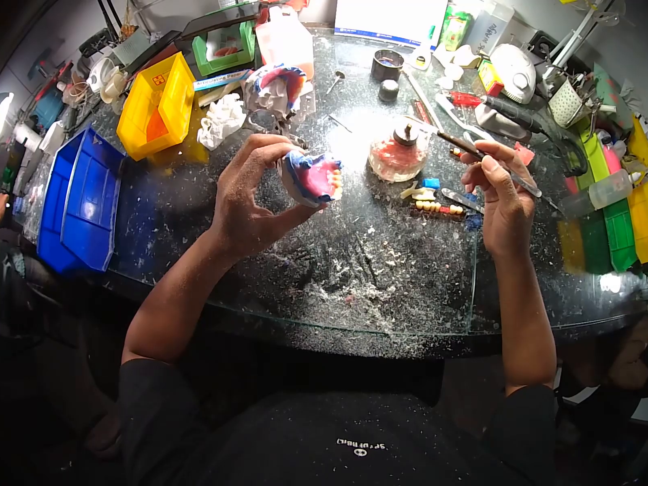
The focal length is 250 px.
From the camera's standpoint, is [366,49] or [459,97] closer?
[459,97]

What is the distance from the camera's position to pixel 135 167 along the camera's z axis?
0.331m

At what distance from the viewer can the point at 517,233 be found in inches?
7.55

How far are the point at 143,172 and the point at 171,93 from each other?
0.456ft

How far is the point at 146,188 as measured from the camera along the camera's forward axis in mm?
322

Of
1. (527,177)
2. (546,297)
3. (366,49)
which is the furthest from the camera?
(366,49)

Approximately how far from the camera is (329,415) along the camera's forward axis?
257 mm

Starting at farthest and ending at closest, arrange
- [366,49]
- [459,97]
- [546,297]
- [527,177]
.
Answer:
[366,49] → [459,97] → [546,297] → [527,177]

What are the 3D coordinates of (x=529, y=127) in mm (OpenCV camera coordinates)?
(363, -207, 295)

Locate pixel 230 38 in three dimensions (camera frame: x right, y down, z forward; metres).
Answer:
(-0.207, -0.424, 0.362)

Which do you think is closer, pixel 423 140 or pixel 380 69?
pixel 423 140

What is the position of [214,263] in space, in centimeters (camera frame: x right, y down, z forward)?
(-11.3, 2.1, 23.9)

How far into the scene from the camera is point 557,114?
1.063ft

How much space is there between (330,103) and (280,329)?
328mm

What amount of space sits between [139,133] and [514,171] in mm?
525

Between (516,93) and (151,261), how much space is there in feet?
2.367

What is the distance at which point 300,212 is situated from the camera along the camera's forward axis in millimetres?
240

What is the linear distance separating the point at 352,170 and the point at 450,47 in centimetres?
39.2

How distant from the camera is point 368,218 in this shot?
1.000 feet

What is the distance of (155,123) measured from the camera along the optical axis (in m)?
0.313

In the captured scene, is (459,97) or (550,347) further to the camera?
(459,97)

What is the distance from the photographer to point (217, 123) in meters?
0.314

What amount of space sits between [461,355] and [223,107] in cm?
49.4
